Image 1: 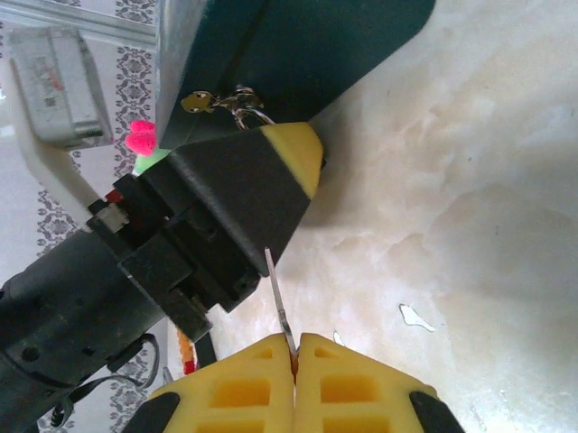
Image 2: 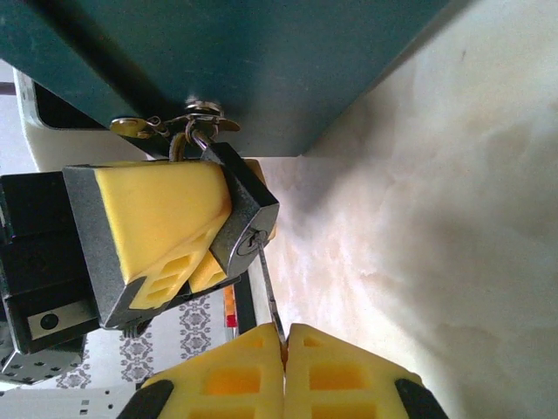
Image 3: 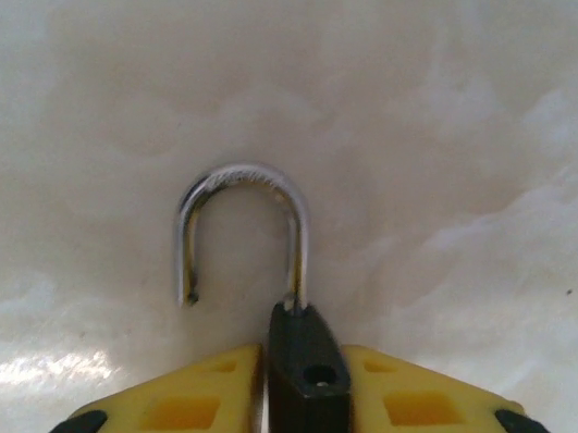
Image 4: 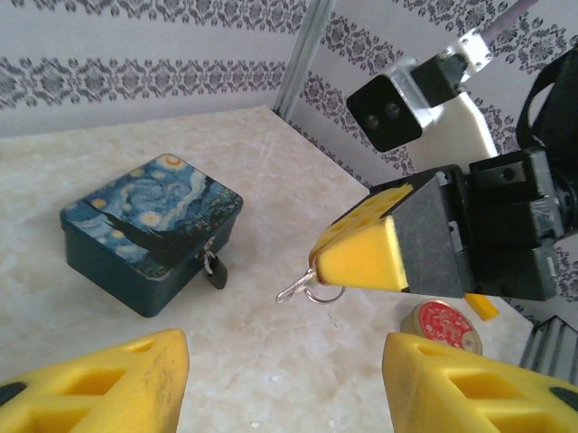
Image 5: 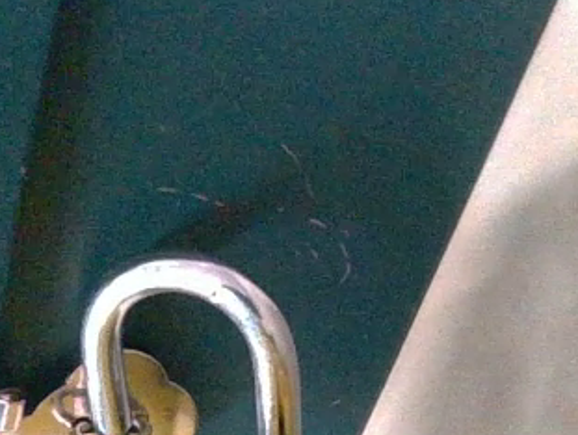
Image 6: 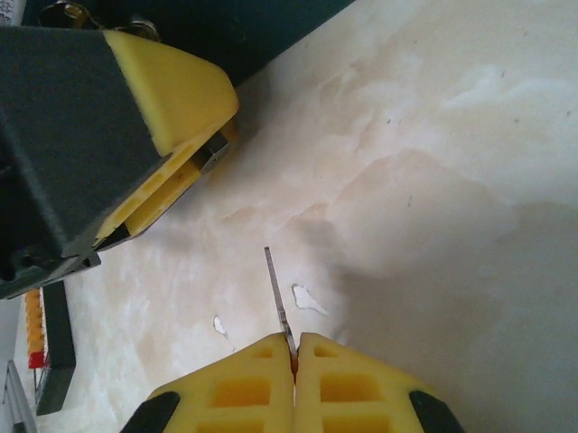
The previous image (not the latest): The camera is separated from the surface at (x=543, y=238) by 9.3 centimetres.
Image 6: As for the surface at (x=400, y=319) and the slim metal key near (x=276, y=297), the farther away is the slim metal key near (x=276, y=297).
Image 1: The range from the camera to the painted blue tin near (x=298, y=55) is 13.7 centimetres.
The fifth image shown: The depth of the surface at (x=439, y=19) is 8.9 centimetres.
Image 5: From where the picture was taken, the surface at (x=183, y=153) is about 8.9 centimetres away.
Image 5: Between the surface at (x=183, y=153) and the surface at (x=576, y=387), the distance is 5.4 centimetres.
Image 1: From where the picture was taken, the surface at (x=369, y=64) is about 14.7 centimetres away.
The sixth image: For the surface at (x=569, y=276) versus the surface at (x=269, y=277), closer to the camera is the surface at (x=569, y=276).
